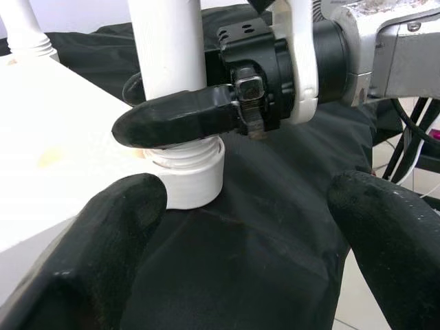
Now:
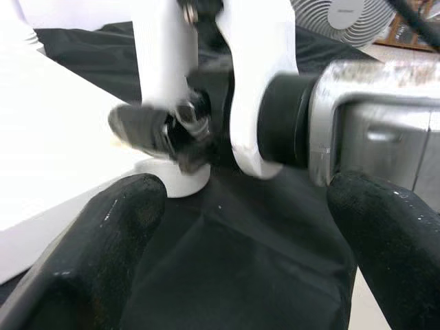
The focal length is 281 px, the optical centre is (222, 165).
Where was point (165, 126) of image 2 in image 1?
moved
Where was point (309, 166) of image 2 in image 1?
moved
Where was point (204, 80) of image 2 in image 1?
moved
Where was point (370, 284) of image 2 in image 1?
on the gripper
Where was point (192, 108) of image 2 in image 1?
moved
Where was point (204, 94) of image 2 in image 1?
moved
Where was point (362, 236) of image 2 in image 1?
on the gripper
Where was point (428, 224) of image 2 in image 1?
on the gripper
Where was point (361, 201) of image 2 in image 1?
on the gripper
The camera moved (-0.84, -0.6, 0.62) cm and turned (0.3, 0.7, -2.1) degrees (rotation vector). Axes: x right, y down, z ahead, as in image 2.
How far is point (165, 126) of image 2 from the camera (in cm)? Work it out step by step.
Match in image 1: it moved, so can't triangulate
Depth by eye ≈ 13.0 cm
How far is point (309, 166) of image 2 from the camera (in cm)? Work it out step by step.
Match in image 1: it moved, so can't triangulate
Depth by eye ≈ 11.4 cm
